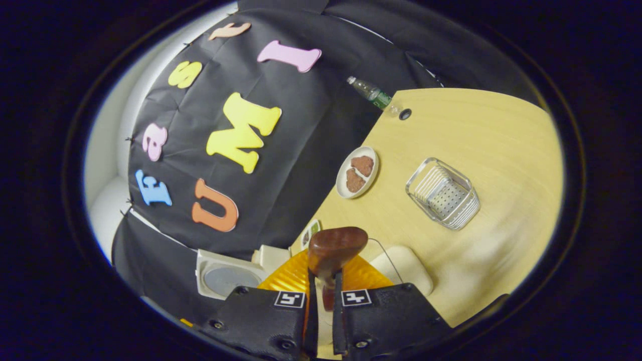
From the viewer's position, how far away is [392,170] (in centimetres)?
41.4

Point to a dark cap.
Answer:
(405,114)

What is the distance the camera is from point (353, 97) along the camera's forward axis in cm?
63.0

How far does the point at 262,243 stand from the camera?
2.816 ft

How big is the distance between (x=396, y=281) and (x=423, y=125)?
1.402ft

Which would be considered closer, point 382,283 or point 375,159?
point 382,283

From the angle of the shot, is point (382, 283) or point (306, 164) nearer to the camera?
point (382, 283)

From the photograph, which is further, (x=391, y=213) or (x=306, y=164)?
(x=306, y=164)

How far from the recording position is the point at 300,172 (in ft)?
2.46

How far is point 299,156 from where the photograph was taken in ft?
2.37

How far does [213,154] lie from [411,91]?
37.02 inches

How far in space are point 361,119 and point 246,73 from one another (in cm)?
63.1

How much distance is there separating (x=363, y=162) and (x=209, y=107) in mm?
810

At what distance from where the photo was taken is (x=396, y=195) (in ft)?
1.20

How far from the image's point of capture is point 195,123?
0.60m

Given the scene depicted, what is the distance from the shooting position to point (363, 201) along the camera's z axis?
0.47 metres

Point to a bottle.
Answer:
(372, 94)

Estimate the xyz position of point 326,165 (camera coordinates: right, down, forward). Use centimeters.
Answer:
(1.9, -9.9, 74.6)

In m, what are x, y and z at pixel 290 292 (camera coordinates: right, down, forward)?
(-0.016, 0.064, 0.065)

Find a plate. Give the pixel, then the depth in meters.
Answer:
(356, 172), 0.560 meters
